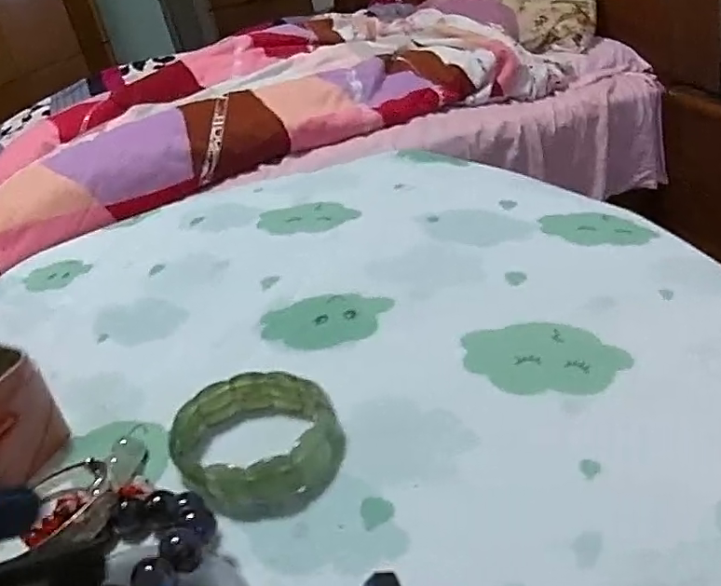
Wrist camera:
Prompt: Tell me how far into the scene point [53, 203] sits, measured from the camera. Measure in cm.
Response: Around 84.0 centimeters.

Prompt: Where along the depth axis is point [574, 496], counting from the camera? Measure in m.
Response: Around 0.167 meters.

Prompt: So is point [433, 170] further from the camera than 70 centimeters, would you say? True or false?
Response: False.

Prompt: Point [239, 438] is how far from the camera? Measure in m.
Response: Around 0.215 meters.

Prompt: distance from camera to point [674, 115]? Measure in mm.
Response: Around 1300 millimeters.

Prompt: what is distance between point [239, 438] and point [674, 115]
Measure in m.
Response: Around 1.510 meters.

